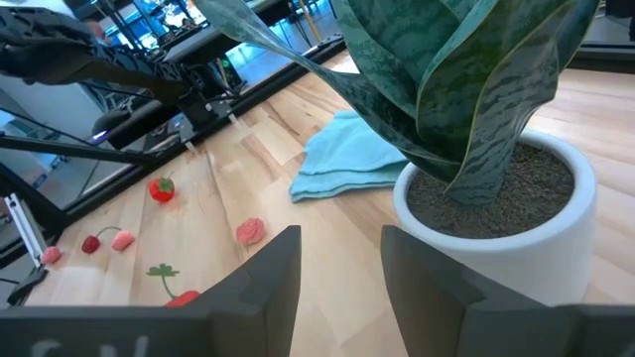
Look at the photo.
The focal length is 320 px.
* **the potted plant at (496, 188) sideways correction:** Right: 7.8 cm
* **jaw tips to the potted plant at (496, 188) forward along the gripper's axis:** 4.8 cm
